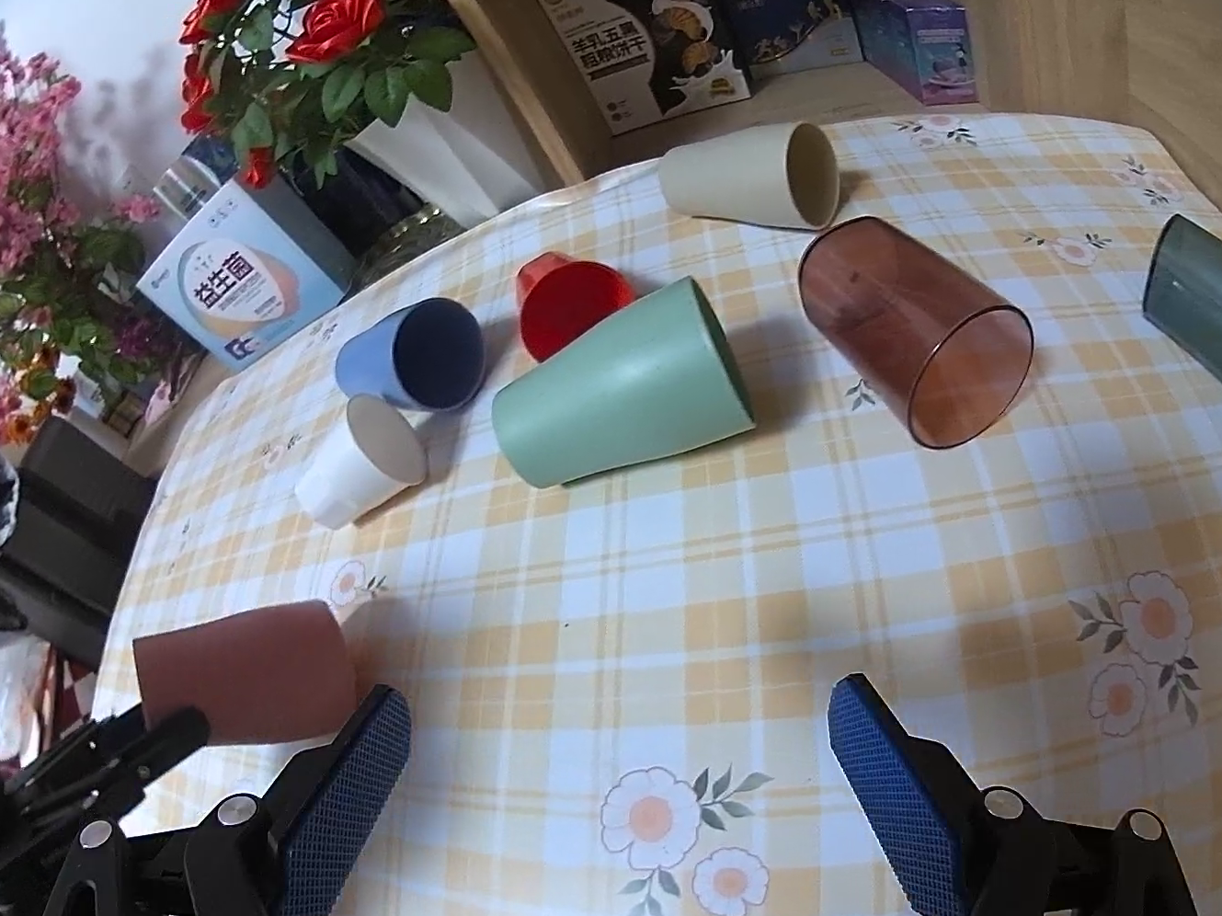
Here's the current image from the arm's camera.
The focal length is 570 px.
Of the white cup at (371, 455) or the red cup at (565, 297), which one would someone be wrong to call the one on the left in this photo?
[1] the red cup
[2] the white cup
Answer:
[1]
A scan reads the image's pixels row by row starting from the top. Which does it reach first, the white cup at (371, 455) or the red cup at (565, 297)?
[1] the white cup
[2] the red cup
Answer:
[2]
To close the gap between the green cup at (651, 384) and the blue cup at (421, 360) by moving only the blue cup at (421, 360), which way should the arm slide it in the image, left or right?
[1] left
[2] right
Answer:
[2]
Suppose the planner mirrors the frame horizontally. Which side, left or right, holds the blue cup at (421, 360)?
[1] right
[2] left
Answer:
[1]
If the image is rotated 180 degrees, which side of the white cup at (371, 455) does the green cup at (651, 384) end up on: left or right?
[1] left
[2] right
Answer:
[1]
